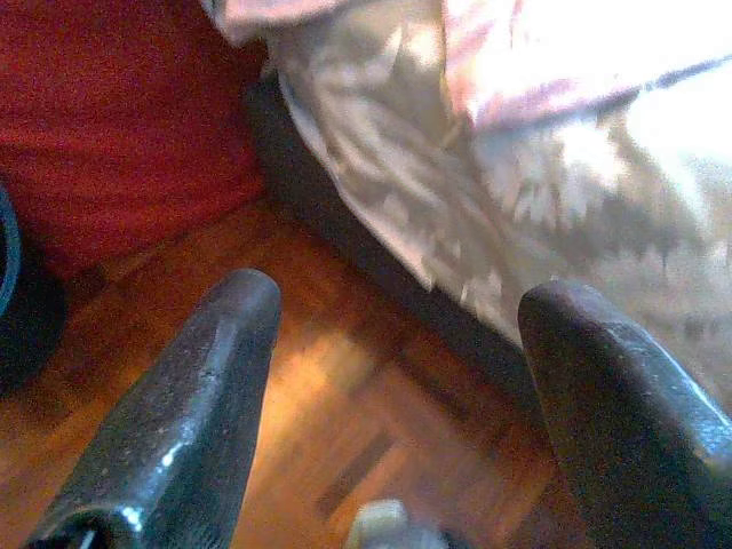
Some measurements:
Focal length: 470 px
Input: Is the spot at pixel (133, 451) further away from the camera than the spot at pixel (609, 200)?
A. No
B. Yes
Output: A. No
Input: From where the camera sits, does the spot at pixel (662, 394) lie nearer than the spot at pixel (438, 509)?
A. No
B. Yes
Output: B. Yes
Input: Based on this photo, what's the distance between the spot at pixel (340, 374) and the spot at pixel (239, 292)?
A. 558 mm
B. 199 mm
C. 333 mm
D. 119 mm
Output: A. 558 mm
Input: how far away is the spot at pixel (340, 374) from the camera in this shot
A. 629 mm
B. 355 mm
Output: A. 629 mm
Input: What is the Euclidean distance between the spot at pixel (662, 394) and the spot at pixel (438, 509)?
A. 566 mm
B. 344 mm
C. 933 mm
D. 1537 mm
Output: A. 566 mm
Input: What is the true 3D distance from the spot at pixel (609, 200) to the spot at pixel (479, 486)?
A. 285 mm
B. 415 mm
Output: B. 415 mm
Input: how far away is the spot at pixel (479, 486) from the camera in this shot
A. 330 mm
B. 980 mm
C. 1690 mm
D. 568 mm
Output: D. 568 mm
